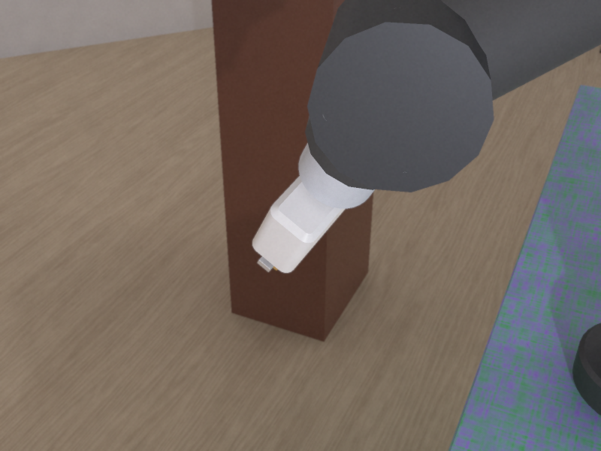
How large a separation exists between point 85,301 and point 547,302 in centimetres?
140.5

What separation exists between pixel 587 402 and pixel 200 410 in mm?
1087

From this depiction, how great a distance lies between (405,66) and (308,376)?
1386 mm

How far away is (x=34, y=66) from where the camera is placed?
3.28 metres

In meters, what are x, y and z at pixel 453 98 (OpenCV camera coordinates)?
(0.075, -0.062, 0.358)

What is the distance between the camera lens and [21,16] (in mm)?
3311

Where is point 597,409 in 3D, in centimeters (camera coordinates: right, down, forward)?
(25.7, 15.9, 62.8)

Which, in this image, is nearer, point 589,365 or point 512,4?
point 512,4

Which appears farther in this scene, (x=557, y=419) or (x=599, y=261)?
(x=599, y=261)

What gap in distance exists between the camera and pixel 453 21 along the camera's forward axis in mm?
363

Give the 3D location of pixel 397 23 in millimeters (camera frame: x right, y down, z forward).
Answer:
(45, -95, 342)

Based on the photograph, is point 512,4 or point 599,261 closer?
point 512,4

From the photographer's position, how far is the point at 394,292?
1929mm

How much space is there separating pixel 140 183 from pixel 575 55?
2107 mm

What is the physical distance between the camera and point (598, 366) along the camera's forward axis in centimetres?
63.3

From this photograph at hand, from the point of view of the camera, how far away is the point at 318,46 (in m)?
1.37

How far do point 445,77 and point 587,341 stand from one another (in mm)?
402

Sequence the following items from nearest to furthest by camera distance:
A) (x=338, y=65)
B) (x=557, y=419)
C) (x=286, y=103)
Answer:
(x=338, y=65)
(x=557, y=419)
(x=286, y=103)

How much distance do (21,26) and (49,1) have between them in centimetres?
17.3

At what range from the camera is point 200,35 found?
3632 millimetres

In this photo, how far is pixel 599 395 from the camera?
622 mm

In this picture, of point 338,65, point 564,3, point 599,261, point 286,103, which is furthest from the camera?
point 286,103

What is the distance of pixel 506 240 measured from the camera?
6.998 feet
